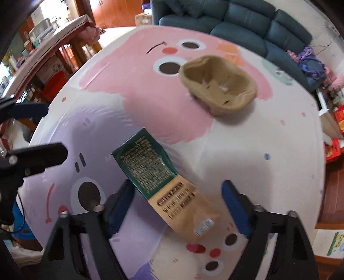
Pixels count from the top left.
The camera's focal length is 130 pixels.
Is the spot at pixel (x=182, y=246) nearer the camera than the brown pulp cup tray at (x=219, y=86) is? (Y/N) Answer: Y
Give me the range from the camera to the cartoon-print tablecloth at (x=247, y=172). In m, please. Answer: 0.185 m
If I'm looking through this camera, how far away is the spot at pixel (x=203, y=45) (m)? Answer: 0.277 m
Depth reading at the spot at pixel (x=194, y=134) (m)? Answer: 0.201 m
Measure how far the spot at pixel (x=203, y=45) and the brown pulp cup tray at (x=219, y=86) are from each other. In m, please. Answer: 0.187 m
